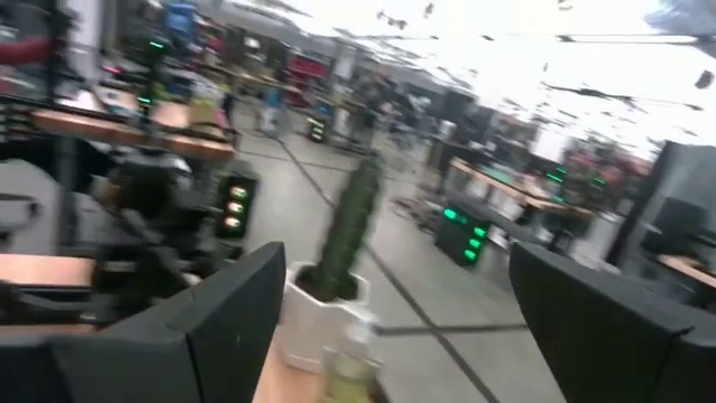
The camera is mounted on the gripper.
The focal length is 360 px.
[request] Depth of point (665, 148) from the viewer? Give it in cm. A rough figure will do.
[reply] 418
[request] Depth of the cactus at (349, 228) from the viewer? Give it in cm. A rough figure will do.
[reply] 55
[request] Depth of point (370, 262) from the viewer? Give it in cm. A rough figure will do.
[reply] 294
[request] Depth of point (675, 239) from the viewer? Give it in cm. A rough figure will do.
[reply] 368
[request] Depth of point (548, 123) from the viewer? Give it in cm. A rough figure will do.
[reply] 411
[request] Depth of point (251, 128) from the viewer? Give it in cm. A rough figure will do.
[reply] 597
